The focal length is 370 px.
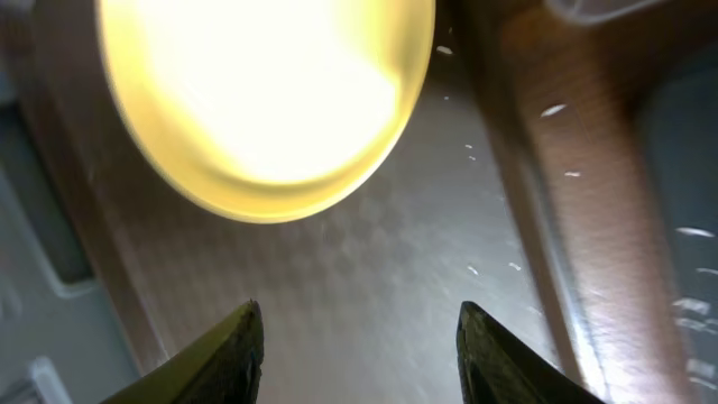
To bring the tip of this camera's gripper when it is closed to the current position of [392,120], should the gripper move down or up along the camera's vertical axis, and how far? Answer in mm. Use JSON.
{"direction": "up", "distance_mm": 71}

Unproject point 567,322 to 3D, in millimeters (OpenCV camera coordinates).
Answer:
(97, 56, 165)

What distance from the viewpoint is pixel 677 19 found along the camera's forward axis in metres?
0.128

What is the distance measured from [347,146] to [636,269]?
0.450 ft

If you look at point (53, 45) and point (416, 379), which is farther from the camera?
point (53, 45)

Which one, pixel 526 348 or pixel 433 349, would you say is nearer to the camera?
pixel 526 348

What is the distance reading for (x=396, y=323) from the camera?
19.9cm

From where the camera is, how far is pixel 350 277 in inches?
8.00

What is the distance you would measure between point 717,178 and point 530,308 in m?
0.086

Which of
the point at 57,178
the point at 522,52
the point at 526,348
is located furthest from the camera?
the point at 57,178

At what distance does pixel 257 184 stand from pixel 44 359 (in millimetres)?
195

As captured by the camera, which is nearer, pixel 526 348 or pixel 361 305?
pixel 526 348

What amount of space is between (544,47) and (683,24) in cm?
4.3

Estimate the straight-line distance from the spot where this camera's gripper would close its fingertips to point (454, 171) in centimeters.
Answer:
9.9

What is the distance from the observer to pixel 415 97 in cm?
15.1

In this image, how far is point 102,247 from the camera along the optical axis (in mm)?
277

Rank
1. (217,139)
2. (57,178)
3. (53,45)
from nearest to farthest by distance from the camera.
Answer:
(217,139), (53,45), (57,178)

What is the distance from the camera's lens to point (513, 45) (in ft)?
0.485

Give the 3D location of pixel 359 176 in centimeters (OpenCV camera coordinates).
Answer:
(0.2, -1.1, 17.0)

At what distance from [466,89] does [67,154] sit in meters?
0.284

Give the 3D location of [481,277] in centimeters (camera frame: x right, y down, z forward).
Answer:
(6.1, 3.7, 17.5)

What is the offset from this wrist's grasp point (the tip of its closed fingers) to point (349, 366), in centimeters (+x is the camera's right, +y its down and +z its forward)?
(-0.3, 6.5, 12.3)

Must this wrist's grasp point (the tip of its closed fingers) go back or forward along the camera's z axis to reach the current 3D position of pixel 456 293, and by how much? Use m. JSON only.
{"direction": "forward", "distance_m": 0.087}

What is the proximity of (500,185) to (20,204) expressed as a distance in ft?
1.047

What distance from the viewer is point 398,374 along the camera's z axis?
8.13 inches

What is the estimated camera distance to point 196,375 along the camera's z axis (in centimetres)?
6.3

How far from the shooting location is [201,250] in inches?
9.48
